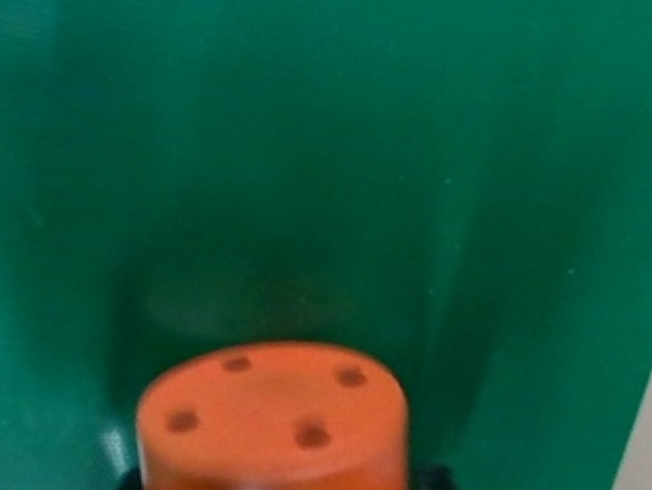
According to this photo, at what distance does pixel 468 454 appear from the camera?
16.6 cm

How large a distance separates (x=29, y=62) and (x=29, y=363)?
55mm

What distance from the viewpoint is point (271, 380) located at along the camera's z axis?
13.9 centimetres

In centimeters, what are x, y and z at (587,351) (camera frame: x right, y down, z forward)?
(5.4, 2.2, 16.4)

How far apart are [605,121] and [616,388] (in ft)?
0.186

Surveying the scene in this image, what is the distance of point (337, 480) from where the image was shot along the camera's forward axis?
0.117 meters

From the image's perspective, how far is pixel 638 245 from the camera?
0.519ft

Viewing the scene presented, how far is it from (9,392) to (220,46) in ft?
0.246

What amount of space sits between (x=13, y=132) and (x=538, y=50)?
0.310 ft

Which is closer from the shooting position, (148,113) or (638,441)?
(148,113)

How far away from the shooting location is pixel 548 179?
0.498ft

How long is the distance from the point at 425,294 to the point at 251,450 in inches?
2.00

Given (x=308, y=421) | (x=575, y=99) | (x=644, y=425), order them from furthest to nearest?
1. (x=644, y=425)
2. (x=575, y=99)
3. (x=308, y=421)

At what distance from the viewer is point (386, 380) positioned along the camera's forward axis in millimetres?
138

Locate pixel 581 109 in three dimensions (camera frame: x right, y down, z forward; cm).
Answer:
(4.8, -2.6, 14.8)

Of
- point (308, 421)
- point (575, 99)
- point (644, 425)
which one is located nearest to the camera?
point (308, 421)

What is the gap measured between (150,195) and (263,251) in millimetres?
23

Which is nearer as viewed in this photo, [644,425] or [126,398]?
[126,398]

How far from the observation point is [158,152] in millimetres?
140

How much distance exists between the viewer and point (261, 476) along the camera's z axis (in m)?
0.115

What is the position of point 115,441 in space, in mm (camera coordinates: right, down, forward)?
(-40, 38, 155)

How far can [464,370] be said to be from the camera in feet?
0.527
